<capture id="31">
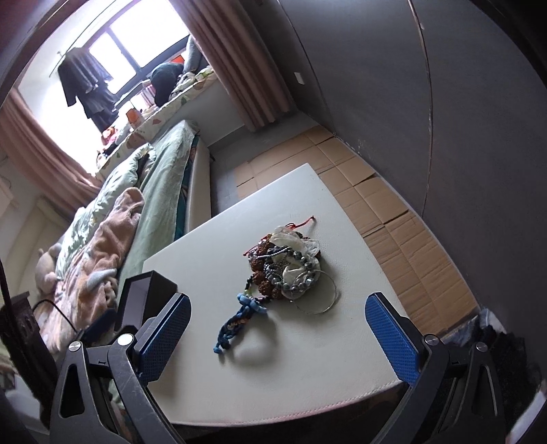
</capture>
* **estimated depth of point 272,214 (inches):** 13
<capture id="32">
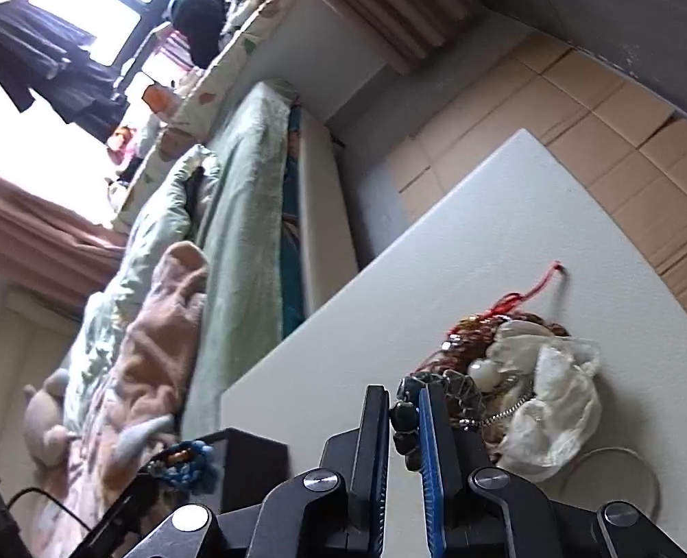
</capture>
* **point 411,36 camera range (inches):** 54
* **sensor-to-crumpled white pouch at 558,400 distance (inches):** 6
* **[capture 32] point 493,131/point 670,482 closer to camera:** point 670,482
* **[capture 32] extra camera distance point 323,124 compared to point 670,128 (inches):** 44
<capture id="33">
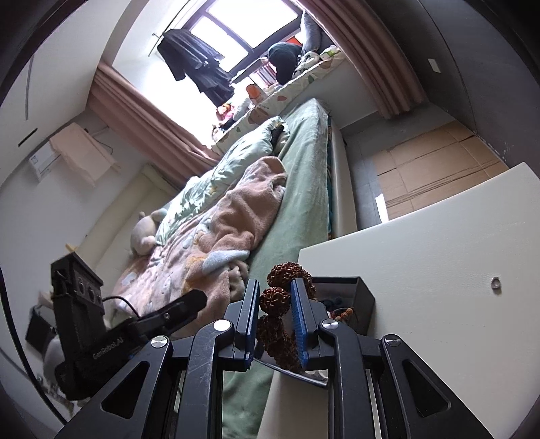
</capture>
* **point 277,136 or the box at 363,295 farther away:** point 277,136
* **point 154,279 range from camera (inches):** 35
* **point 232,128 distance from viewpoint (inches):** 67
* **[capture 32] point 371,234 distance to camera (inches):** 49
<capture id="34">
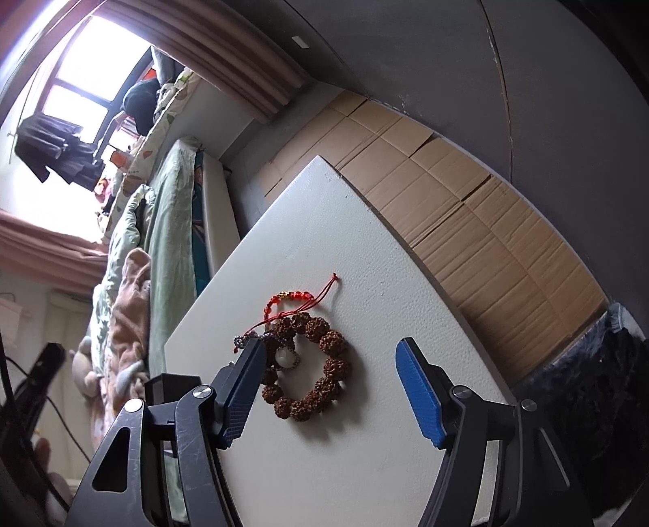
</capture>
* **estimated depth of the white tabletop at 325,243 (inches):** 9
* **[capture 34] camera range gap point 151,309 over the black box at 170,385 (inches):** 10
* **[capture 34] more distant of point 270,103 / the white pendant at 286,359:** point 270,103
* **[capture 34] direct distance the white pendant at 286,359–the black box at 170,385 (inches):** 7
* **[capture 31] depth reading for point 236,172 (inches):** 54
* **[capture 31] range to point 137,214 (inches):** 24
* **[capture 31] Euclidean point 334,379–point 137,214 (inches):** 28
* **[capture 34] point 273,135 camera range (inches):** 51
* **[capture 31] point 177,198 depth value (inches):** 30
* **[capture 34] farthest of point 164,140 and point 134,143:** point 134,143
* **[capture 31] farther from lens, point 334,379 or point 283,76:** point 283,76
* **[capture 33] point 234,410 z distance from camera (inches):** 9
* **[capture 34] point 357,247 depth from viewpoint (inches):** 8
